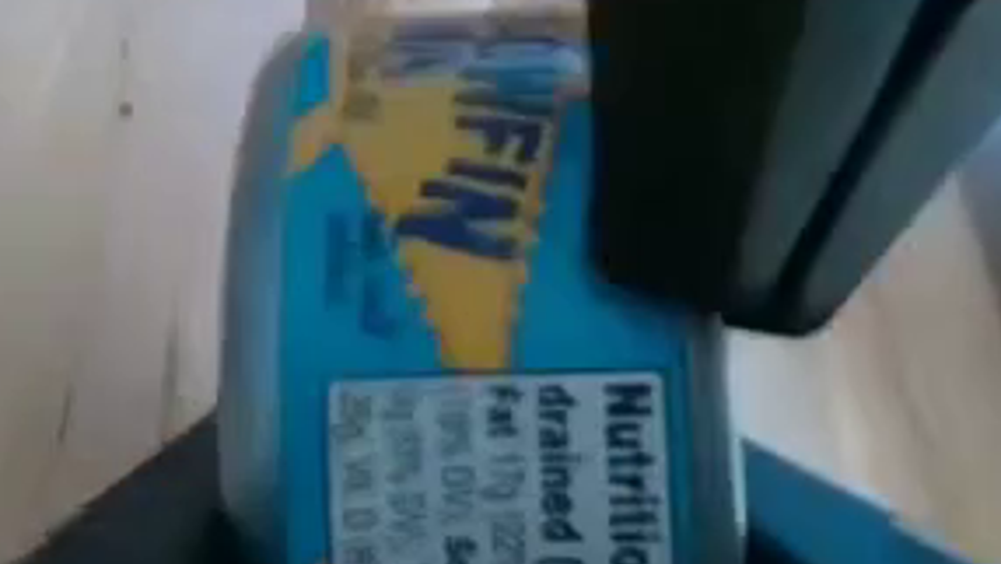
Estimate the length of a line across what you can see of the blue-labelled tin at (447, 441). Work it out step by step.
Actual span ~ 3.4 cm
Opposite edges: (218, 441), (733, 441)
Span in pixels = 733 - 218 = 515 px
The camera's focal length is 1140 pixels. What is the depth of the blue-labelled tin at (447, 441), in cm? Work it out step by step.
Distance = focal length * actual span / span in pixels = 1140 * 3.4 / 515 = 7.5 cm
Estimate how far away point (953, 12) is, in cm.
6.8
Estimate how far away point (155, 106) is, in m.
0.184
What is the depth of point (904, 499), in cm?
24.2
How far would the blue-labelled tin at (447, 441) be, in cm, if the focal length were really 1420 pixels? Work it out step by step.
Distance = focal length * actual span / span in pixels = 1420 * 3.4 / 515 = 9.4 cm
